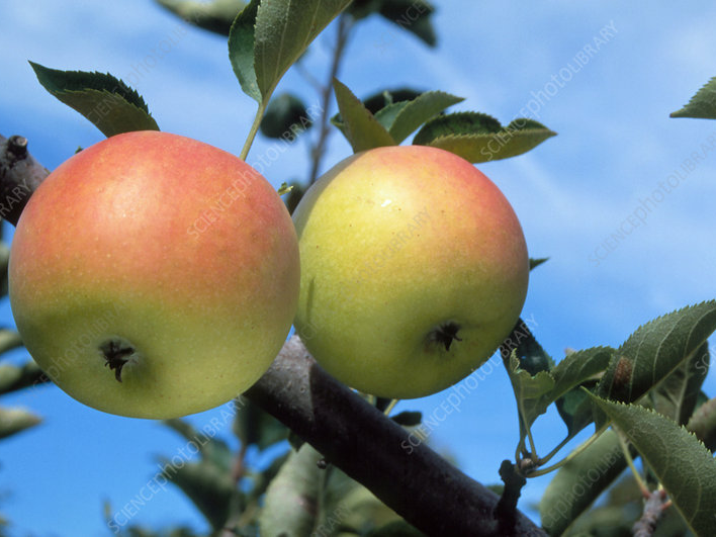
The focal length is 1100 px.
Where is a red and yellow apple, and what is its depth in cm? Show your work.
Location: (155, 275)
Endpoints: (9, 285), (298, 265)
Span in pixels = sqrt((298 - 9)^2 + (285 - 265)^2) = 290 px
Actual span ≈ 7.5 cm
Depth = focal length * actual span / span in pixels = 1100 * 7.5 / 290 = 28.4 cm
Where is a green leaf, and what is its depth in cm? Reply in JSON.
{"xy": [662, 349], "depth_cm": 31.8}
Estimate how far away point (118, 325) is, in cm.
28.3
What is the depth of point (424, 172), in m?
0.32
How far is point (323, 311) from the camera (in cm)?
31.8
